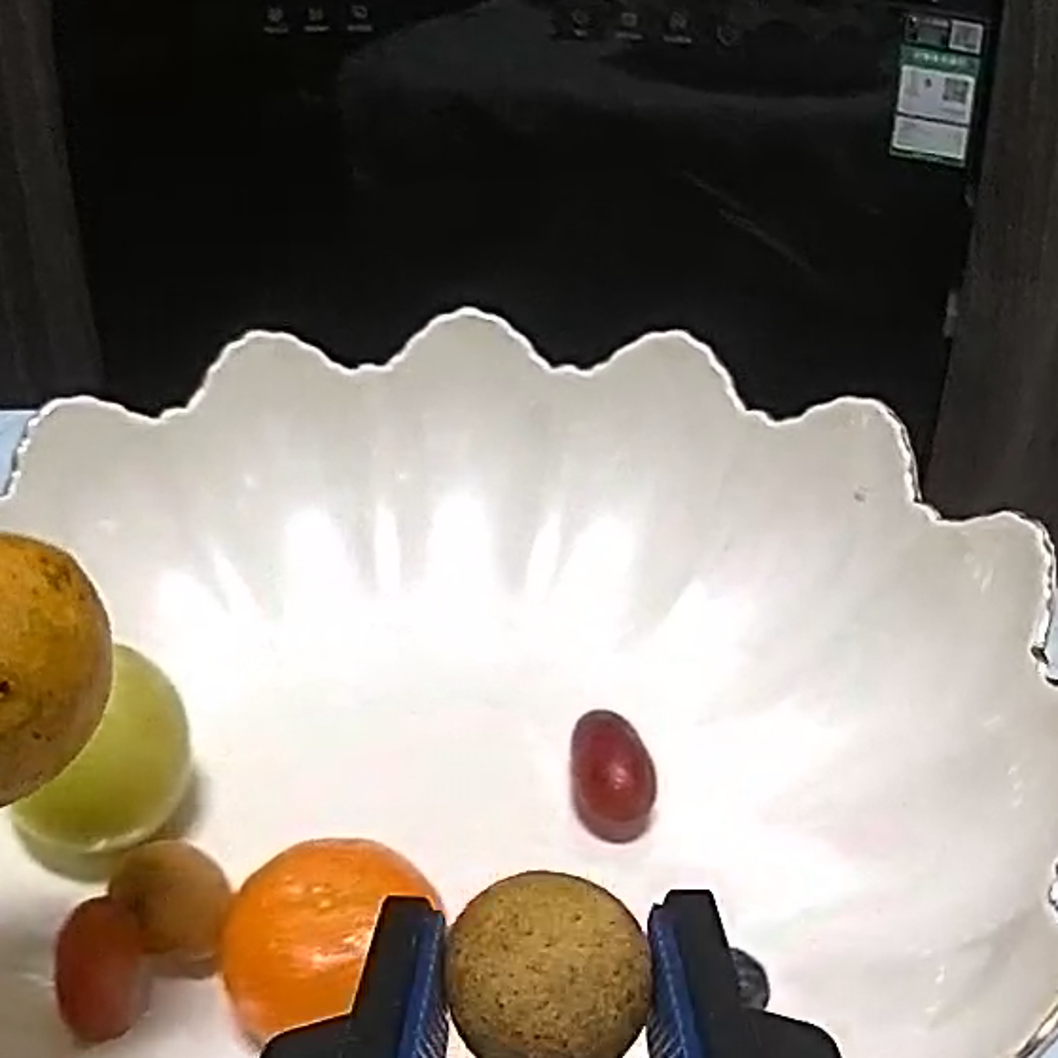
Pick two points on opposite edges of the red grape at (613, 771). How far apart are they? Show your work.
Actual size ≈ 3.0 cm
Edges: (613, 712), (613, 841)
Size in pixels = 841 - 712 = 129 px
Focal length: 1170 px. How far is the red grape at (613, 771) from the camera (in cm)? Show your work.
Distance = focal length · actual size / size in pixels = 1170 · 3.0 / 129 = 27.2 cm
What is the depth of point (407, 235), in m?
0.70
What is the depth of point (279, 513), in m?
0.33
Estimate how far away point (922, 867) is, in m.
0.23
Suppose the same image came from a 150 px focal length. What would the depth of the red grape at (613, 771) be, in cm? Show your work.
Distance = focal length · actual size / size in pixels = 150 · 3.0 / 129 = 3.5 cm
